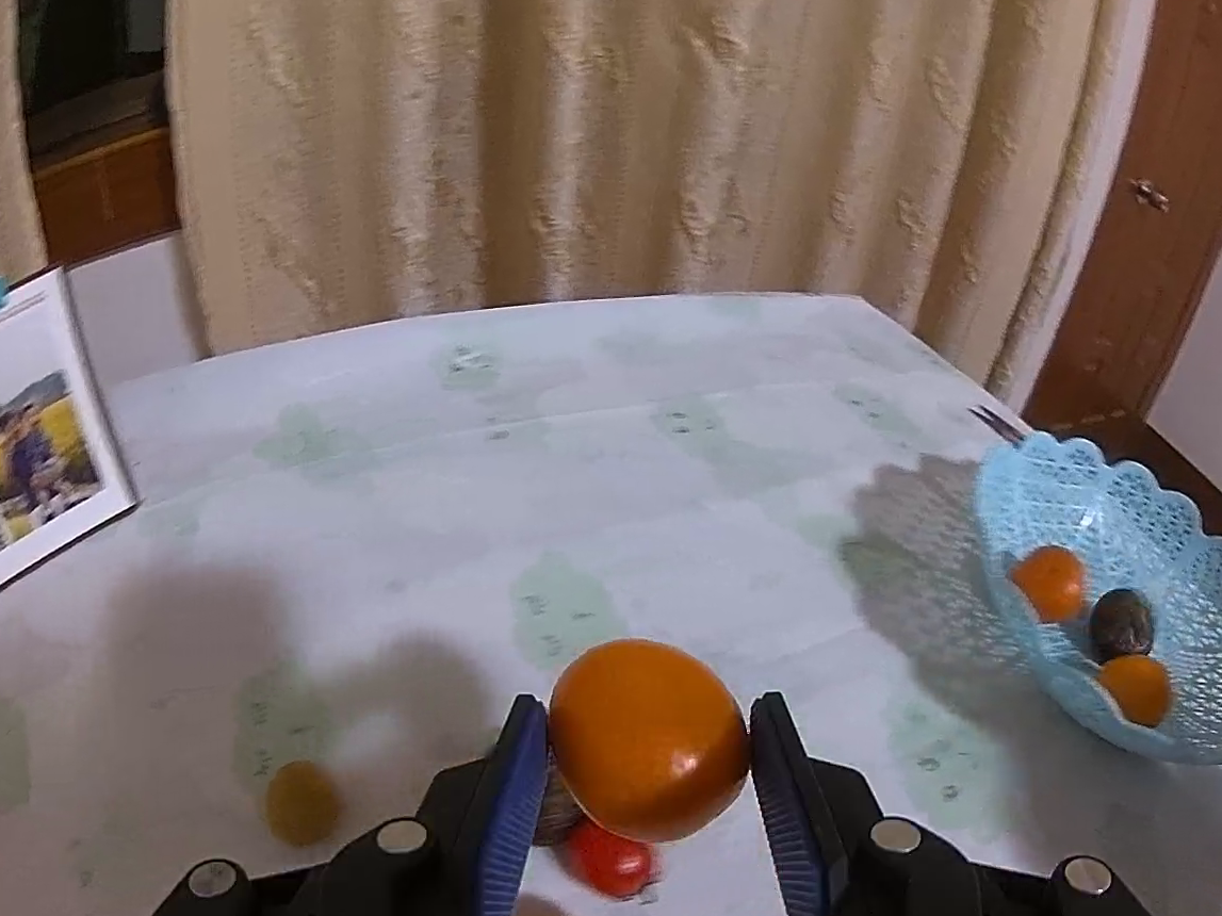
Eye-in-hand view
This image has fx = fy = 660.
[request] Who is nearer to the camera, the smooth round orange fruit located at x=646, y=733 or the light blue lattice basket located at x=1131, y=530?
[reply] The smooth round orange fruit
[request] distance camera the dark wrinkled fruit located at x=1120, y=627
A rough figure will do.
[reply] About 10 inches
